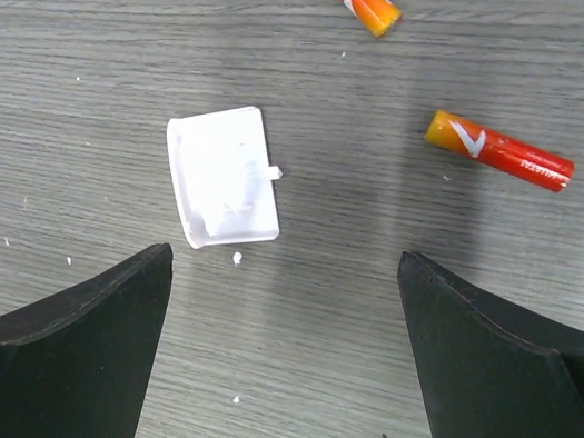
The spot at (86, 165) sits 0.179 m from the camera.
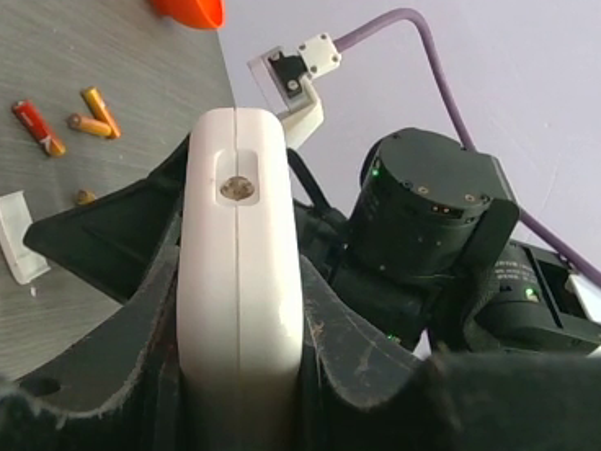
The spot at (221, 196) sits 0.097 m from the camera.
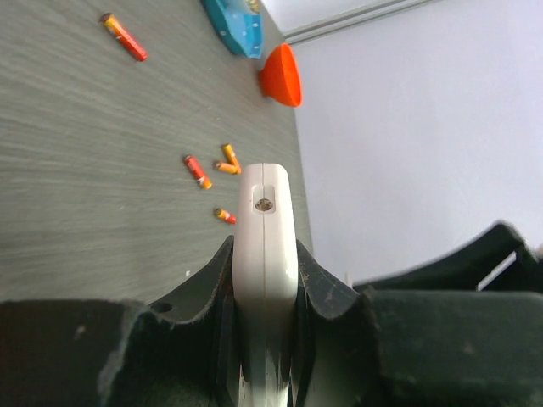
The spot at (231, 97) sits 0.472 m from the camera.
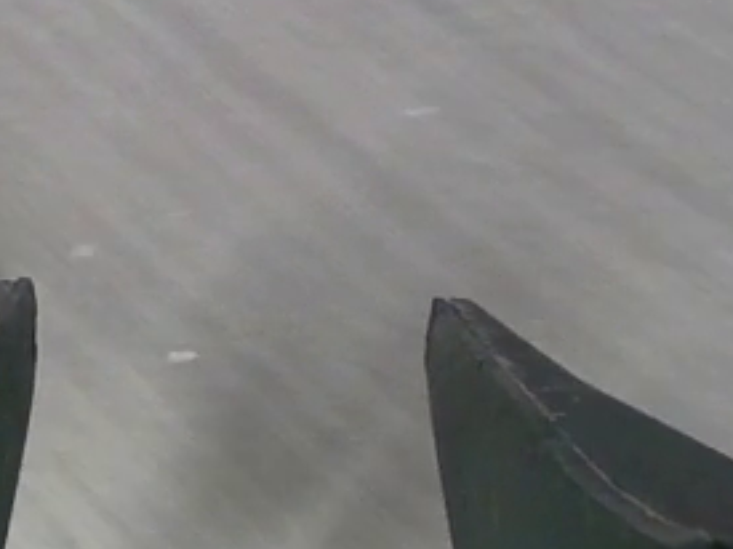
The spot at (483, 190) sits 0.234 m from the camera.
